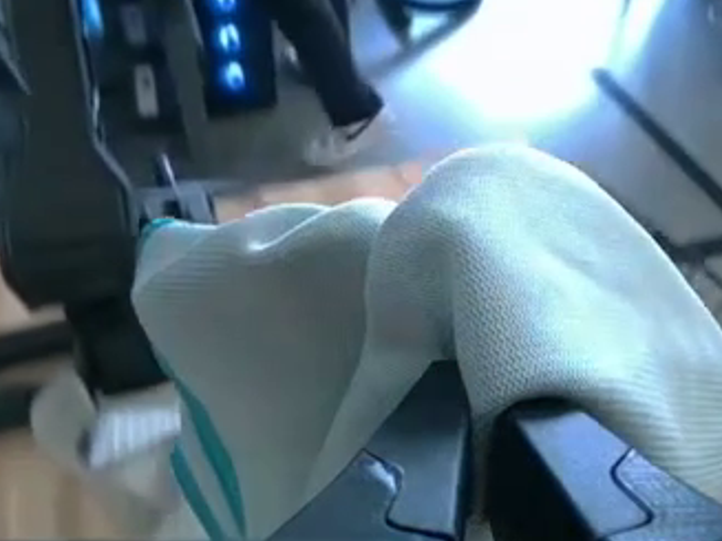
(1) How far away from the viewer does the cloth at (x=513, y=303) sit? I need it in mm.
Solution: 96 millimeters
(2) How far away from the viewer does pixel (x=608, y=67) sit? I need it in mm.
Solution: 2521 millimeters
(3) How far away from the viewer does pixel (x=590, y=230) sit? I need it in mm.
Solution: 116 millimeters
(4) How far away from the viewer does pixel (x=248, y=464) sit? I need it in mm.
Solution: 152 millimeters
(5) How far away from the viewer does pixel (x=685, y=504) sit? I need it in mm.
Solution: 62 millimeters
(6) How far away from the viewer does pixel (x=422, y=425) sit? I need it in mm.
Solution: 81 millimeters
